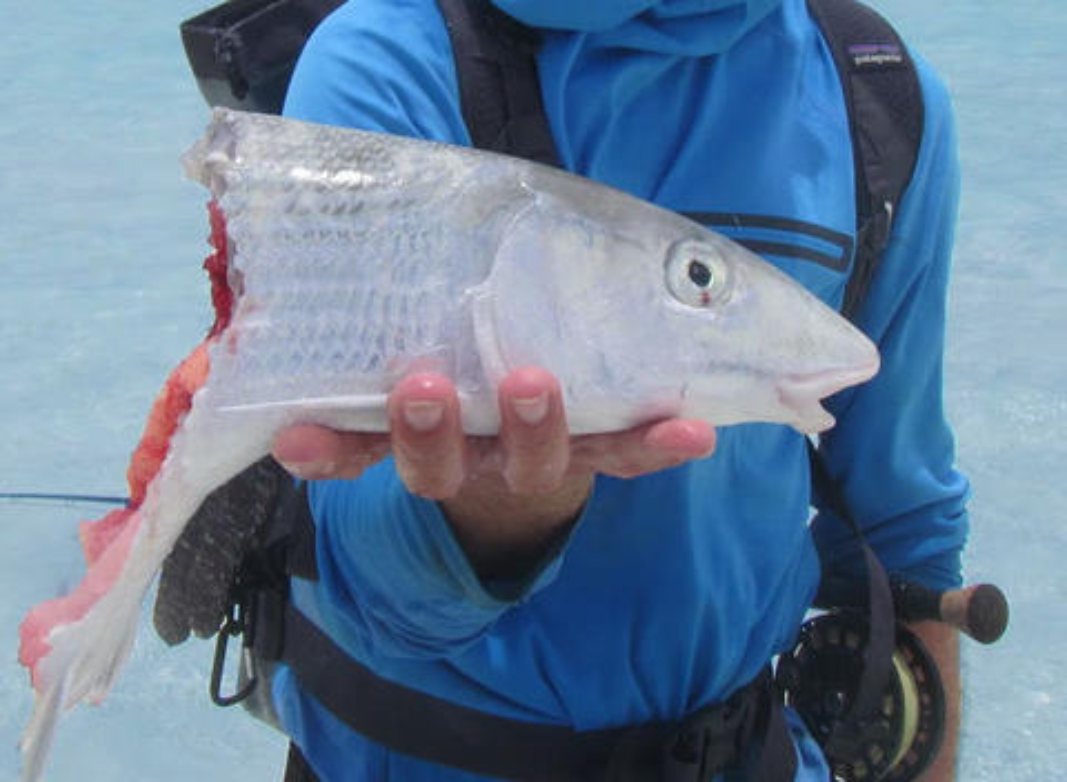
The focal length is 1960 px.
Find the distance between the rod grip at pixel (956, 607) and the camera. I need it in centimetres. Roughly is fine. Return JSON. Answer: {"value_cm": 121}
